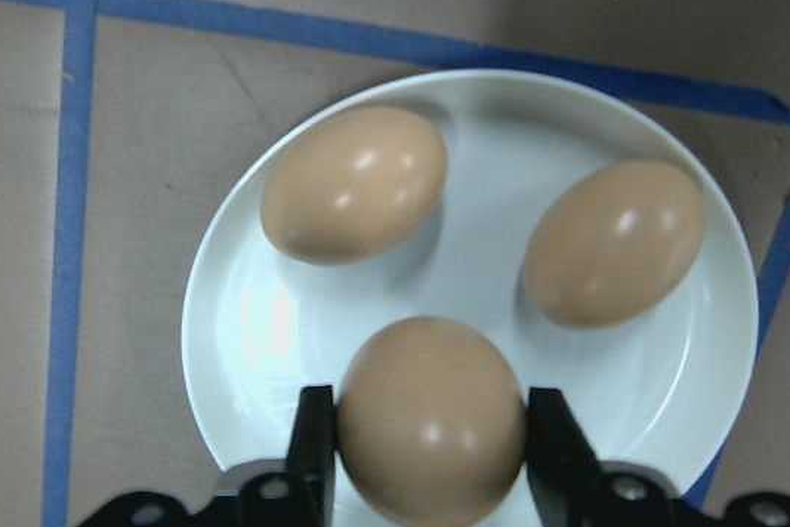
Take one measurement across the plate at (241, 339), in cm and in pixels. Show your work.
Physical size ≈ 17.3 cm
Edges: (194, 261), (754, 288)
Apparent size = √((754 - 194)² + (288 - 261)²) = 561 px
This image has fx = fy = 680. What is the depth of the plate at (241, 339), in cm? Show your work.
Distance = focal length · physical size / apparent size = 680 · 17.3 / 561 = 21.0 cm
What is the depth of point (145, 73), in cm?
21.5
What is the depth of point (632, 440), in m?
0.241
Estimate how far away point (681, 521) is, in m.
0.105
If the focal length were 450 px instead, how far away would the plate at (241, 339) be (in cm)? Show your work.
Distance = focal length · physical size / apparent size = 450 · 17.3 / 561 = 13.9 cm
